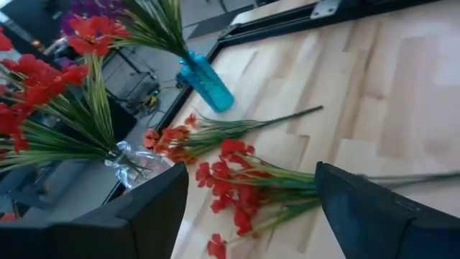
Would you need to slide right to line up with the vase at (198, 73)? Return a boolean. False
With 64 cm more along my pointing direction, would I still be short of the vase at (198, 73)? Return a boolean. False
